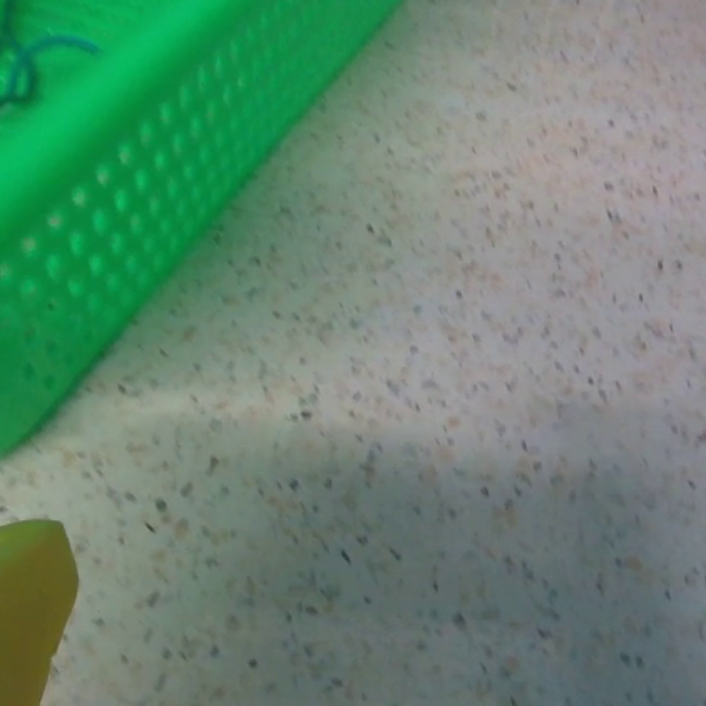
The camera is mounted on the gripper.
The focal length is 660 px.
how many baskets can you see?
just one
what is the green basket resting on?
a pale speckled surface
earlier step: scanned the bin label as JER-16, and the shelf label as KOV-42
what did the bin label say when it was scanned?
JER-16
How much more must the gripper move forward for its fingers to be level with the green basket seen at (149,221)?
Approximately 9.0 cm
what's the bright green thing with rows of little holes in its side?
it's a plastic basket.
quick check: the green basket seen at (149,221) left or right of the tool tip
Left
